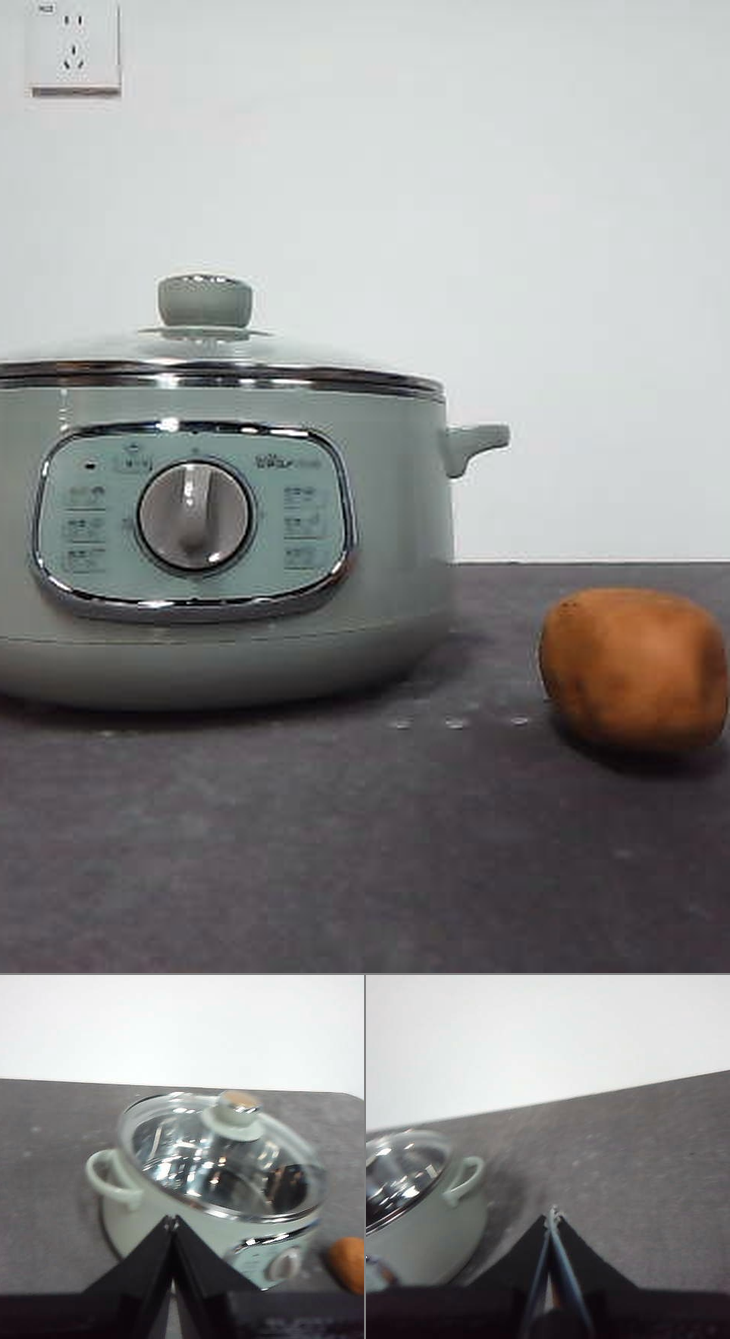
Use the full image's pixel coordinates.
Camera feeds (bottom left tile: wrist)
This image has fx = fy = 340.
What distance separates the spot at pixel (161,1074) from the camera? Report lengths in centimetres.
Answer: 84.4 cm.
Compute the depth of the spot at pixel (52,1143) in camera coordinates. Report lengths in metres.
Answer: 0.557 m.
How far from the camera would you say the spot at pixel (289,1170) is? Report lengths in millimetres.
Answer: 438 mm.
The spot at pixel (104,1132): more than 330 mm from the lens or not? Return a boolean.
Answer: True
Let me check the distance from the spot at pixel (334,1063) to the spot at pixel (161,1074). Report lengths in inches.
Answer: 21.2 in.
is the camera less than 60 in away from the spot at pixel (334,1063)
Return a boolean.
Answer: True
